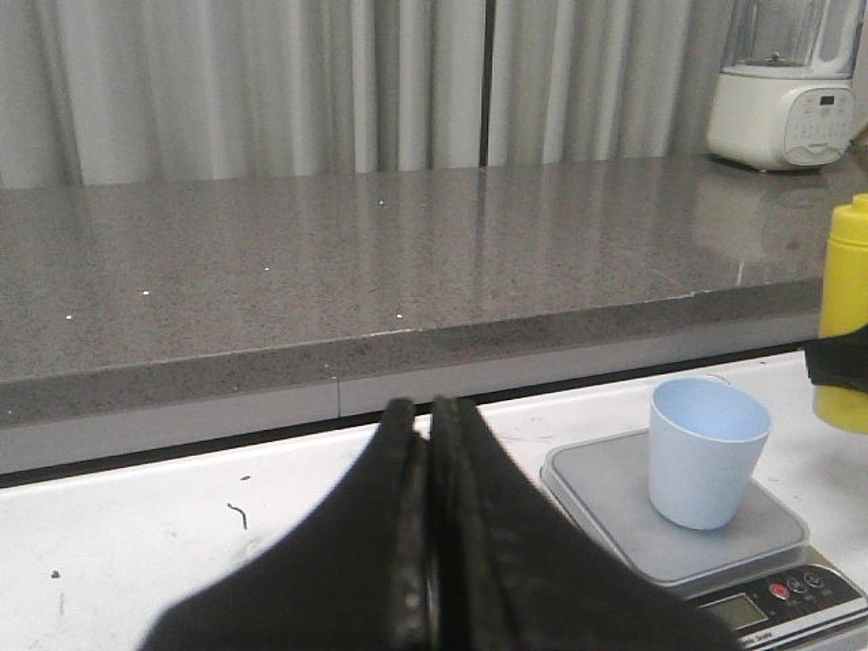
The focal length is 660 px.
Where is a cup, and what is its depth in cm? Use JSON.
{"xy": [700, 475], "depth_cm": 43.1}
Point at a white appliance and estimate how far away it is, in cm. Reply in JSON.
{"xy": [784, 102], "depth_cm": 115.1}
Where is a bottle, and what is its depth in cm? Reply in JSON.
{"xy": [842, 407], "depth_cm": 51.0}
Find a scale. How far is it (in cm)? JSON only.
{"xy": [752, 570], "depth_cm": 43.9}
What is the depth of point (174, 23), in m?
1.038
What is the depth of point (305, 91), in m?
1.115
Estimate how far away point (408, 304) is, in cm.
66.0
